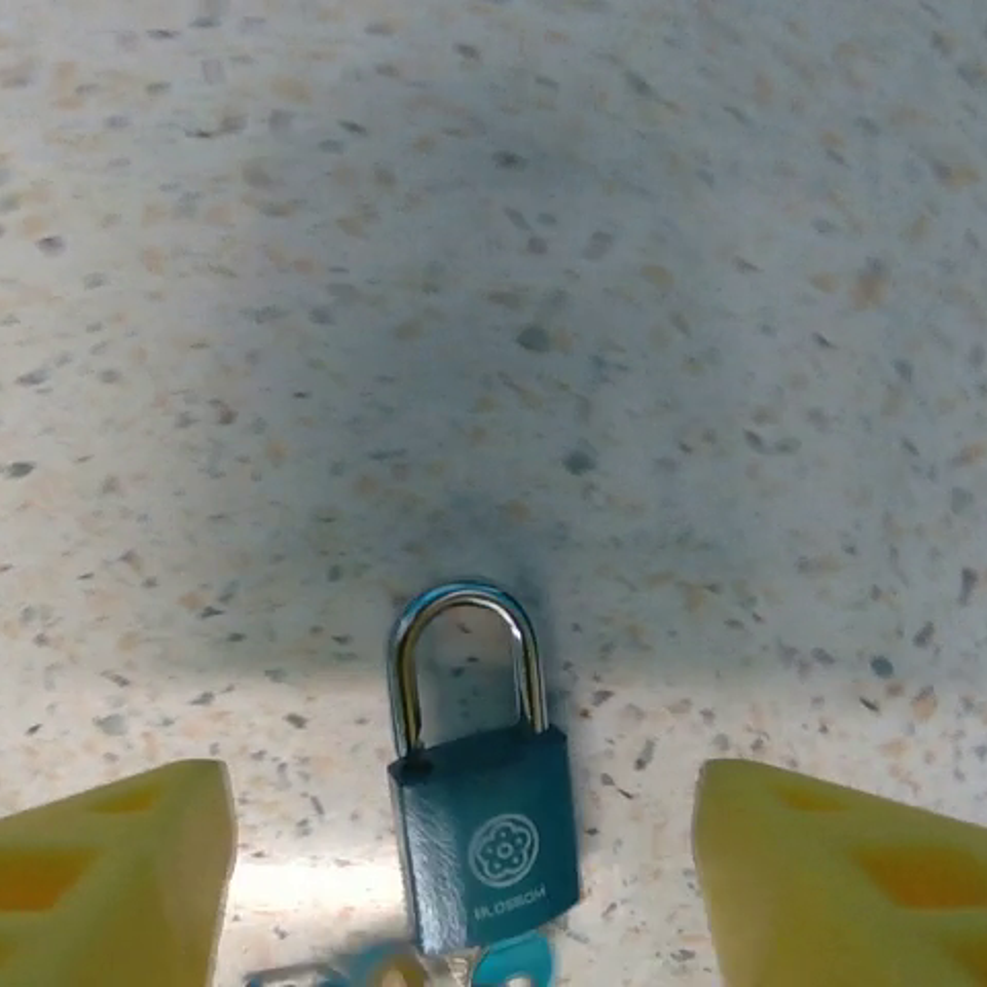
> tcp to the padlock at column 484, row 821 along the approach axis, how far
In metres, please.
It's 0.009 m.
